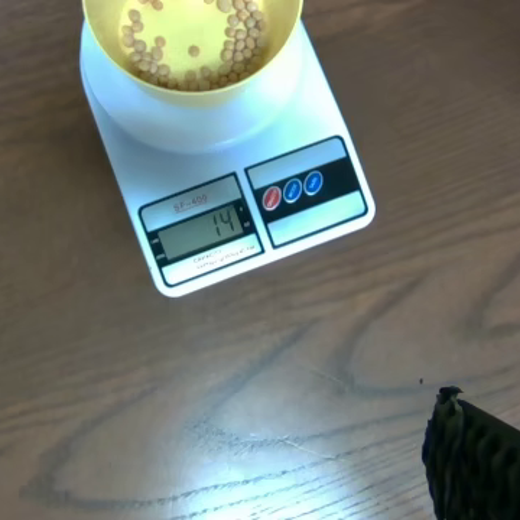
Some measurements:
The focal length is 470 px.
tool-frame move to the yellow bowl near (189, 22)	left 11 mm, then up 77 mm, then forward 257 mm
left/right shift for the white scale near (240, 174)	right 22 mm
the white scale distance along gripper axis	226 mm
